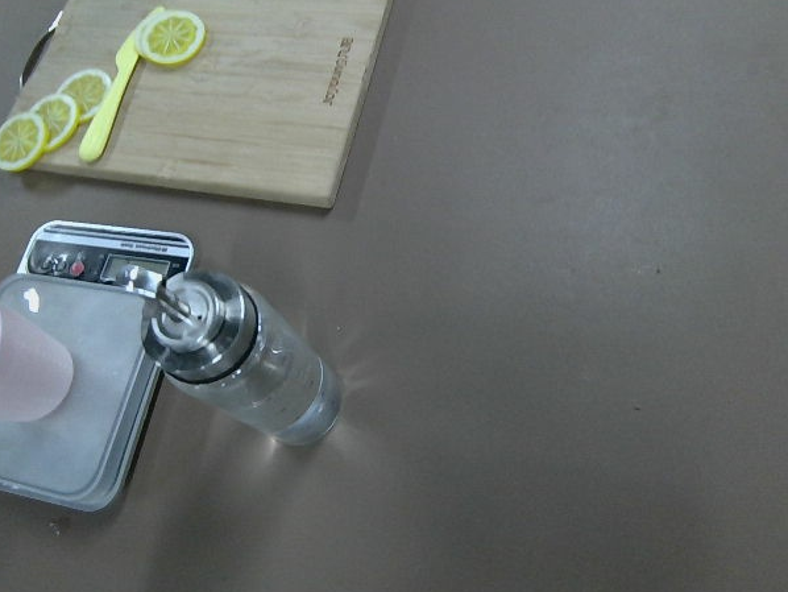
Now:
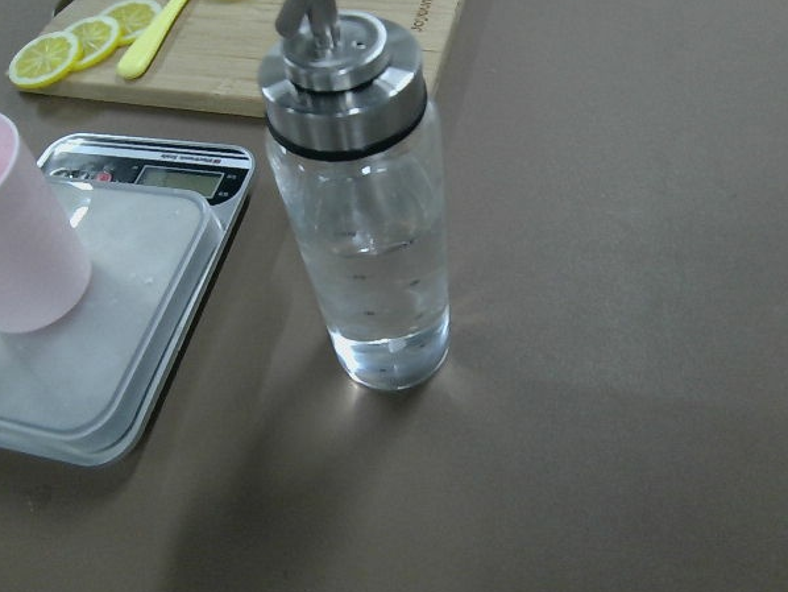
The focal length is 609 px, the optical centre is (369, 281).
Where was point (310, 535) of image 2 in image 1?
[241, 553]
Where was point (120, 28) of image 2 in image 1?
[78, 106]
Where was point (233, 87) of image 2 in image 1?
[176, 169]
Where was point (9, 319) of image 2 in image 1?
[20, 418]
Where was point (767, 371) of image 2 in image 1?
[567, 426]
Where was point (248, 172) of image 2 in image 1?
[188, 260]
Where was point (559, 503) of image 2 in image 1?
[406, 528]
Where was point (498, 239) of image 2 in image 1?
[384, 313]
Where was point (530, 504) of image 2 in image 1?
[387, 530]
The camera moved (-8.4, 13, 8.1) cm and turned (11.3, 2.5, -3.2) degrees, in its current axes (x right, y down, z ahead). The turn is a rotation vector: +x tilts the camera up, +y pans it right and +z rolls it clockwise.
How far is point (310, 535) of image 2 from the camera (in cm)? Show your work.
Same point in image 1: (241, 553)
Lens distortion: small
With the camera's turn undone = (241, 553) rotated by (-11.3, -2.5, 3.2) degrees = (175, 708)
Shift in y = 708 - 535 = 173 px
Pixels from centre = 708 - 281 = 427 px
Depth = (focal length * move down - pixels from centre * move ahead) / shift = (609 * 13 - 427 * 8.1) / 173 = (7917 - 3458.7) / 173 = 4458.3 / 173 = 25.8 cm
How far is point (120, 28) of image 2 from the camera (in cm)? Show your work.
Same point in image 1: (78, 106)
Lens distortion: small
With the camera's turn undone = (78, 106) rotated by (-11.3, -2.5, 3.2) degrees = (64, 212)
Shift in y = 212 - 28 = 184 px
Pixels from centre = 212 - 281 = -69 px
Depth = (focal length * move down - pixels from centre * move ahead) / shift = (609 * 13 - (-69) * 8.1) / 184 = (7917 - (-558.9)) / 184 = 8475.9 / 184 = 46.1 cm
